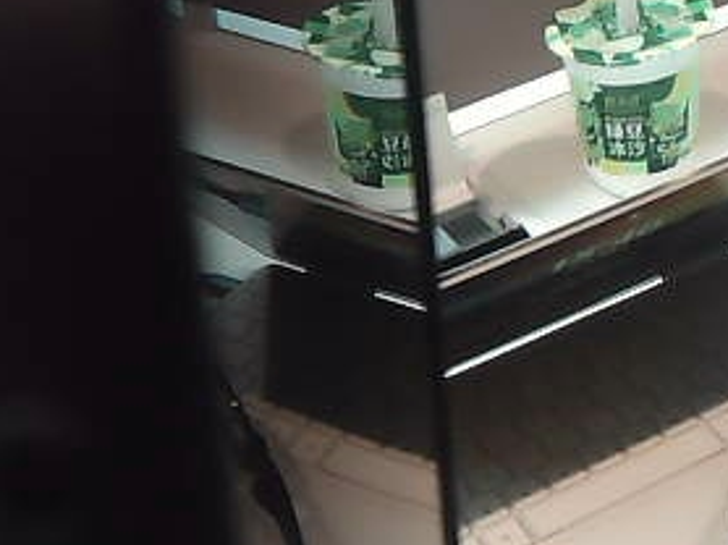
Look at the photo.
> If I'm looking through this camera, how far away is the laptop located at (674,436) in cm? Format: JSON
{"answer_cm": 51.4}
> What depth would a depth sensor at the camera report for the surface at (690,412) in cm? Format: JSON
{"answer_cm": 52.2}
> I need to know: is the surface at (472,420) nearer the camera than the surface at (530,197) is? Format: JSON
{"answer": true}
> distance from camera to the surface at (687,341) in cm? Format: JSON
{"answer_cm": 56.4}
> What's the camera's distance to the surface at (464,410) in cm? Format: JSON
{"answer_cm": 55.8}
> Would you say the surface at (498,451) sits under 30 cm away from the camera? Format: JSON
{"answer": false}
> From this vantage point, how far off is the surface at (642,323) in cm? Format: JSON
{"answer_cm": 58.3}
